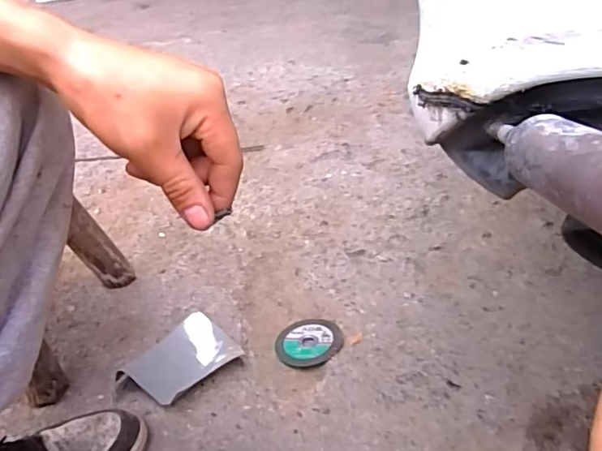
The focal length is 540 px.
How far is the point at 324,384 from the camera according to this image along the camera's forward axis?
0.630 m

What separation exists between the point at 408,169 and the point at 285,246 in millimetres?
325

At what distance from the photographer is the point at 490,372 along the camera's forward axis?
622 mm

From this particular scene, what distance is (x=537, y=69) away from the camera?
25.2 cm

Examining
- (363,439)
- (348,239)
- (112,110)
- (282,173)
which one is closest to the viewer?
(112,110)

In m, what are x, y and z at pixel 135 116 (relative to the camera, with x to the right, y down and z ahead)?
(-0.090, -0.059, 0.291)

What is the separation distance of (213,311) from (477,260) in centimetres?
39.9

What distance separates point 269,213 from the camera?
95.5cm

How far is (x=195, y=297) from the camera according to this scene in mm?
769

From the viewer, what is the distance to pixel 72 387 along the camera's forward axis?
650 millimetres

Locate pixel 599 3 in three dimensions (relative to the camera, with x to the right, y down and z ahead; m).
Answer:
(0.120, -0.089, 0.215)

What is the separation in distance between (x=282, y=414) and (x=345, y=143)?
703 mm

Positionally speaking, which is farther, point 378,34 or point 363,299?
point 378,34

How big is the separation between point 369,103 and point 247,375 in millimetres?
897

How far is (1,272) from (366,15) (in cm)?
201.4

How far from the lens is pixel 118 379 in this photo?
64.5 cm

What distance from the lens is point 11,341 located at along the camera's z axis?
401mm

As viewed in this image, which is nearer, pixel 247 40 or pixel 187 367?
pixel 187 367

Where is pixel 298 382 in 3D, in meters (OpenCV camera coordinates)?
(-0.002, 0.187, 0.639)

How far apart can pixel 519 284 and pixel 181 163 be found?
0.582 metres

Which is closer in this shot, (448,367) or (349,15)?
(448,367)

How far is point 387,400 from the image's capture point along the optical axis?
605 millimetres

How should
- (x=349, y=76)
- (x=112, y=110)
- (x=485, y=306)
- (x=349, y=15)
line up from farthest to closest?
(x=349, y=15) → (x=349, y=76) → (x=485, y=306) → (x=112, y=110)
